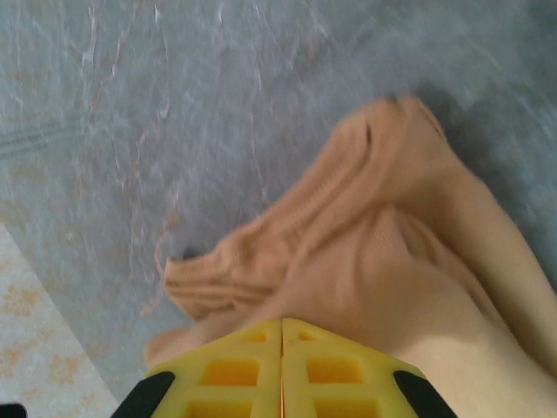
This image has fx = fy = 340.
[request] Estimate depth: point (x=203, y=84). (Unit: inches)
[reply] 6 in or so.
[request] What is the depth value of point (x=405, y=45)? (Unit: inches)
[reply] It's about 4 in away.
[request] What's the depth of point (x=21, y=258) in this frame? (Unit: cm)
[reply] It's about 60 cm away.
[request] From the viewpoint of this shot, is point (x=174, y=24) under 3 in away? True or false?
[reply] False
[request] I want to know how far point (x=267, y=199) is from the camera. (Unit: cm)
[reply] Its depth is about 15 cm.
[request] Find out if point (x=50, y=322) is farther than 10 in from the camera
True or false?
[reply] True
